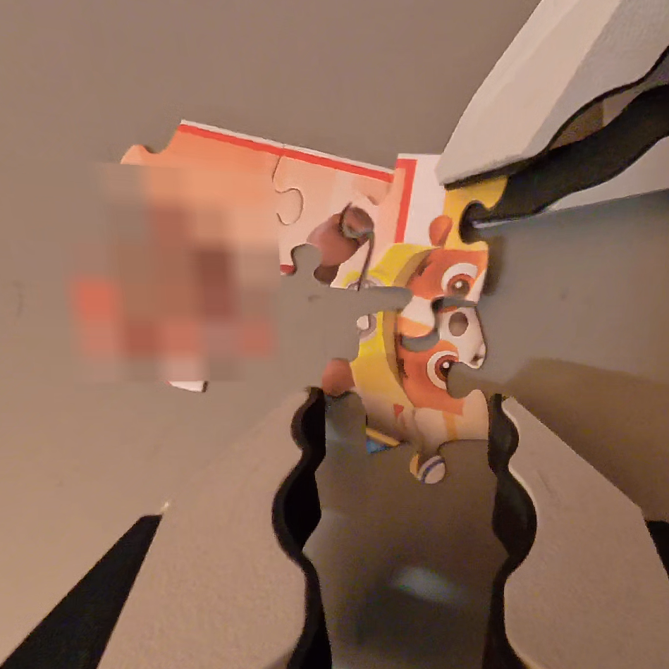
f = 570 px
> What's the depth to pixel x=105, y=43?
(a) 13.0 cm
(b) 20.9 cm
(b)
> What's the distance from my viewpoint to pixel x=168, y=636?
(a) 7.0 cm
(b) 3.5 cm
(a)
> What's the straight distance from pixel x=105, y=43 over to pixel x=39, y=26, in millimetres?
21 mm
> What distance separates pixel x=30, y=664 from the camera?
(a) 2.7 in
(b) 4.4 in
(a)
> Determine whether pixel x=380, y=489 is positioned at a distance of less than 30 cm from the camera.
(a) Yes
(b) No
(a)
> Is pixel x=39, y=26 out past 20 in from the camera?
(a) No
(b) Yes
(a)
